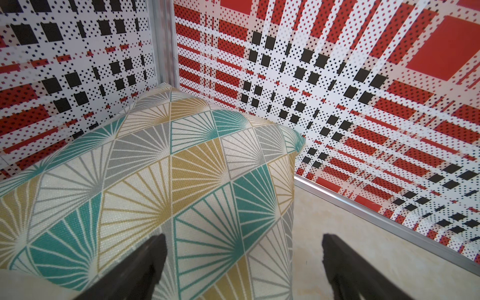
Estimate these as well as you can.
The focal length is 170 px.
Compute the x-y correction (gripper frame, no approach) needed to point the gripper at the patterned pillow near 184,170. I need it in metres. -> Left by 0.070 m, then down by 0.026 m.
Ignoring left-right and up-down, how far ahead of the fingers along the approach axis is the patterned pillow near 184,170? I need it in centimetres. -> About 10.8 cm.
